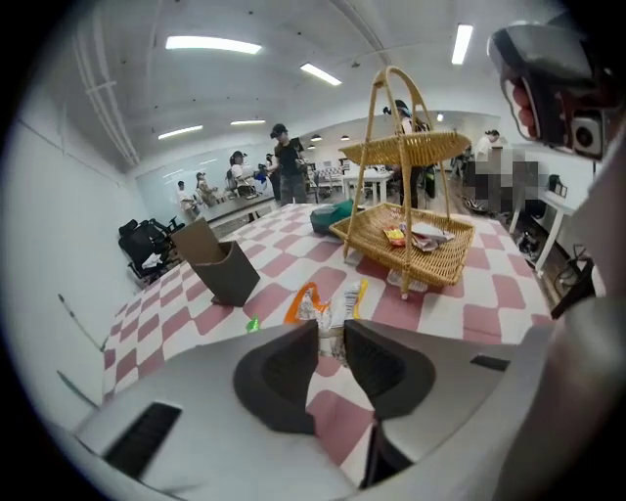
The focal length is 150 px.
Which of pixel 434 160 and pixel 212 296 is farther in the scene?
pixel 212 296

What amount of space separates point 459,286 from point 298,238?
1.331ft

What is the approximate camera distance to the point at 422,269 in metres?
0.175

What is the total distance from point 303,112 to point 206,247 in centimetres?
550.2

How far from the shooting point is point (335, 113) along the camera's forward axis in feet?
11.395

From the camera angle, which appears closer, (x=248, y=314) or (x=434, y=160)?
(x=434, y=160)

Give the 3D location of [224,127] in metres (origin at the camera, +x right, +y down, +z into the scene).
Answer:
(-3.232, -3.861, 3.493)

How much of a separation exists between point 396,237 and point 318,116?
5.232 m

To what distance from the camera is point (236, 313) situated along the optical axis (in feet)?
0.753

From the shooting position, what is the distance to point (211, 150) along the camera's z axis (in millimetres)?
3539

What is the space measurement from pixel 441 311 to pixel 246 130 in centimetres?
632.7

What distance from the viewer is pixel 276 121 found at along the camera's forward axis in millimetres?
4158

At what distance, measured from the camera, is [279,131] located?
1420mm

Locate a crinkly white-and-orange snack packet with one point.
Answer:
(325, 305)

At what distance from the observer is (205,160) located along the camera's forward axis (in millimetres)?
3528

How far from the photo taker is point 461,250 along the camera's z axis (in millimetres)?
218

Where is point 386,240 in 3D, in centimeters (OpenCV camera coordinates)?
(14.0, -1.3, 31.4)
